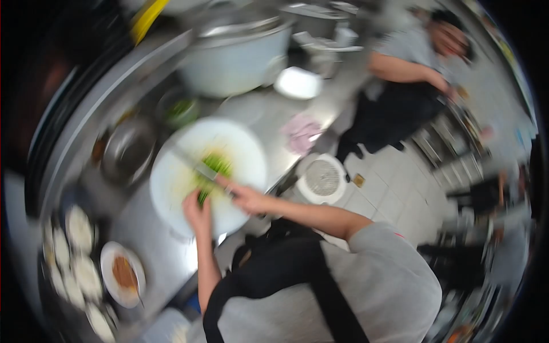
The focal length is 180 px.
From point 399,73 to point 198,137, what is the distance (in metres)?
0.845

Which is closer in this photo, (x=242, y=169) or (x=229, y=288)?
(x=229, y=288)

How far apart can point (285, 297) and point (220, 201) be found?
33.9 centimetres

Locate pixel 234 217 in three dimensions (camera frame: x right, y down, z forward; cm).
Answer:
(-11.0, 10.8, 46.4)

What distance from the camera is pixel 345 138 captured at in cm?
118.2

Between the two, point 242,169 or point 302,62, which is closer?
point 242,169

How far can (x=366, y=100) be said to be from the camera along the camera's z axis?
0.899 m

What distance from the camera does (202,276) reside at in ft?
1.170

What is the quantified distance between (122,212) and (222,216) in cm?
41.6

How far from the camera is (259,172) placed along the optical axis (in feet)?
1.645

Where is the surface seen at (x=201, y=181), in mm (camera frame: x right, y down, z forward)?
(-203, 10, 460)

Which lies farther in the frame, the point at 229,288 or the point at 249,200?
the point at 249,200

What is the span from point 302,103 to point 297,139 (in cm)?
18.0

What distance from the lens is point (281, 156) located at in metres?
0.514

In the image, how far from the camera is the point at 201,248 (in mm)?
386

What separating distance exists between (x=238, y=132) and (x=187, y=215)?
28.8 cm

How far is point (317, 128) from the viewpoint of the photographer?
56.7cm

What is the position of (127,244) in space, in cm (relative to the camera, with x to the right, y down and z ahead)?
(-54.1, 24.2, 44.1)

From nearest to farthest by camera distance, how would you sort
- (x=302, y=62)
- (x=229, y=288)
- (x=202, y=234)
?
(x=229, y=288) < (x=202, y=234) < (x=302, y=62)

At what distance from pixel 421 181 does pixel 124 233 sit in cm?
245.4

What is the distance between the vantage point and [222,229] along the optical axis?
469 millimetres

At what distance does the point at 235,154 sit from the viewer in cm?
50.0

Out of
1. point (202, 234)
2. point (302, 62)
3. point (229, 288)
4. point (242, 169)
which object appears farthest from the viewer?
point (302, 62)
